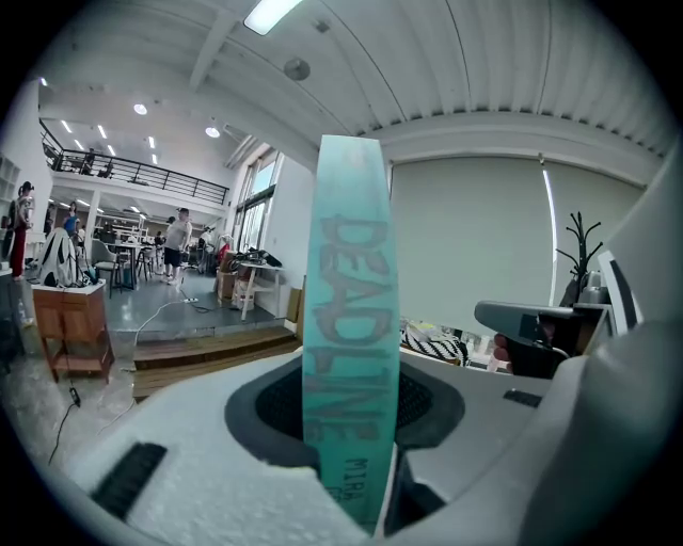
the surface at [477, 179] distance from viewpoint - 119.8 centimeters
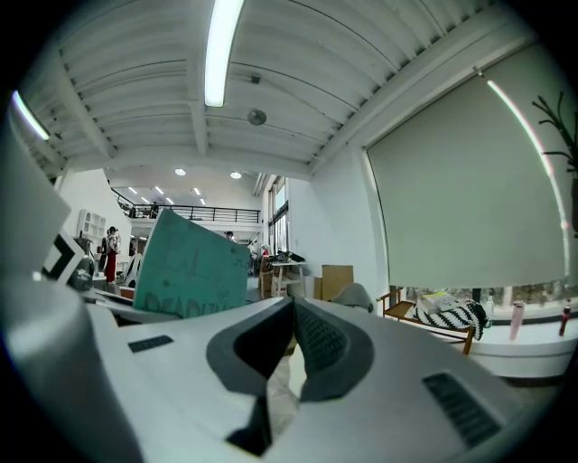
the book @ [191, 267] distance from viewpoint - 15.5 centimeters
